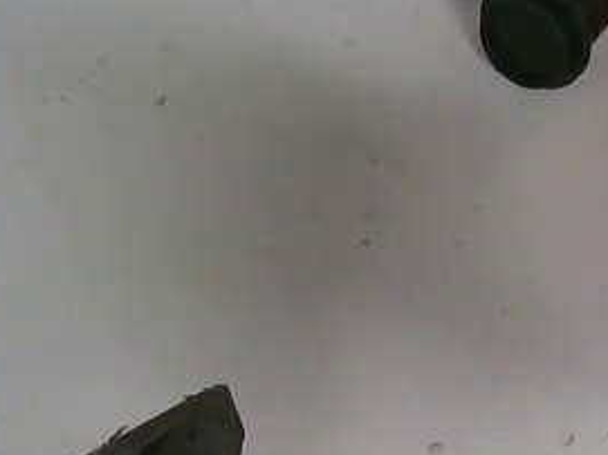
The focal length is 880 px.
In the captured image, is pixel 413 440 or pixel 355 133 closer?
pixel 413 440

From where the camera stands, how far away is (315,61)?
0.266 m

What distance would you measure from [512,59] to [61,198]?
0.437 feet

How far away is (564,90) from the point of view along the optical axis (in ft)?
0.884

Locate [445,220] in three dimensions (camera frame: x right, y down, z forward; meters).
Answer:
(0.041, -0.002, 0.255)

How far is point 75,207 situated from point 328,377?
0.270ft

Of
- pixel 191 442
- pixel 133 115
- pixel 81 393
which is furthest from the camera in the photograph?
pixel 133 115

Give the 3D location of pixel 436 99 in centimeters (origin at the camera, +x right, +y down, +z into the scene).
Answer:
(4.0, -3.8, 26.5)

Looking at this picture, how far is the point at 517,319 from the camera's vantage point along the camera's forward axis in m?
0.248

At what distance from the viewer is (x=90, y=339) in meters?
0.240

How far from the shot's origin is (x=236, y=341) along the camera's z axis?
0.242m

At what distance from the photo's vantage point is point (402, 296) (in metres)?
0.248

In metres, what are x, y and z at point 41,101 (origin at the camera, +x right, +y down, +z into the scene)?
(-0.071, -0.034, 0.257)

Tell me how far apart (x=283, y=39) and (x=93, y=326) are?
0.099 metres

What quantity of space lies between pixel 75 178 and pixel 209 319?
0.174 feet

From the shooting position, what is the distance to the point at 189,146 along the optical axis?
256mm

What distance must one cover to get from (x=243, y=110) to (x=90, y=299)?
6.8 centimetres

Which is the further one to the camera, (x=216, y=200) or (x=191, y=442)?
(x=216, y=200)

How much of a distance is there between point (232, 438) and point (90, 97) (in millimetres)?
141

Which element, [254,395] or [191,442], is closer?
[191,442]

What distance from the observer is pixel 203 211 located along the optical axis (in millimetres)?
251

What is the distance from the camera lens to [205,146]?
257 millimetres

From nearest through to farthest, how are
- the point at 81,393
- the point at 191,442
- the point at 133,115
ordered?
the point at 191,442, the point at 81,393, the point at 133,115
